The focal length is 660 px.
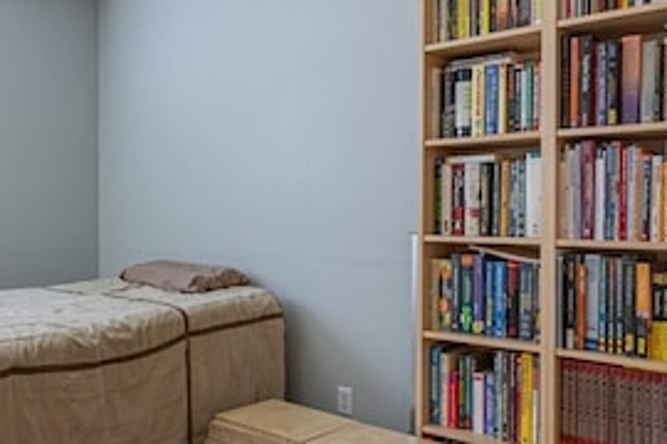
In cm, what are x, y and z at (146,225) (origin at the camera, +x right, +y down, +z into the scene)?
(-104, 2, 351)

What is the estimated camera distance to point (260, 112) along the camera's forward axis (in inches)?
121

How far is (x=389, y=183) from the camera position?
272 centimetres

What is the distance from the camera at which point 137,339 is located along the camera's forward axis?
2239 mm

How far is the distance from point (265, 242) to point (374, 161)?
0.65 metres

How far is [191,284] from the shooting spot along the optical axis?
2792 mm

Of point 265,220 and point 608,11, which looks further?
point 265,220

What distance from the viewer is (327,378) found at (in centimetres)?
287

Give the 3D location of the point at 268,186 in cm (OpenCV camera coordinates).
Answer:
(-33, -16, 306)

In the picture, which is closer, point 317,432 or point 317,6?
point 317,432

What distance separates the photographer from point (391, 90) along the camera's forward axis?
2718 millimetres

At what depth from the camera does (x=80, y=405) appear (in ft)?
6.65

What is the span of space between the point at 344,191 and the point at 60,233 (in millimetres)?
1703

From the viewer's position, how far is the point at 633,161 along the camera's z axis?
6.88 feet

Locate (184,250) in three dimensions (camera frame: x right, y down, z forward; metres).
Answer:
(-0.79, 0.15, 3.34)

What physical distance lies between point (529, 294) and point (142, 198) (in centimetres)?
212

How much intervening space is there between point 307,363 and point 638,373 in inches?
50.3

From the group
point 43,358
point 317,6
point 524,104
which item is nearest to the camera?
point 43,358

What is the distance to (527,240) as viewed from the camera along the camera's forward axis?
2.21 meters

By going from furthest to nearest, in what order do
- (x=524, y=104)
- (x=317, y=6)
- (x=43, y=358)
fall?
(x=317, y=6)
(x=524, y=104)
(x=43, y=358)

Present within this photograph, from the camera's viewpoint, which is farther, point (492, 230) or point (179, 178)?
point (179, 178)

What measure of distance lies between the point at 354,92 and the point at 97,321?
1.40 metres

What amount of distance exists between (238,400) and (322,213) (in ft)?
2.85
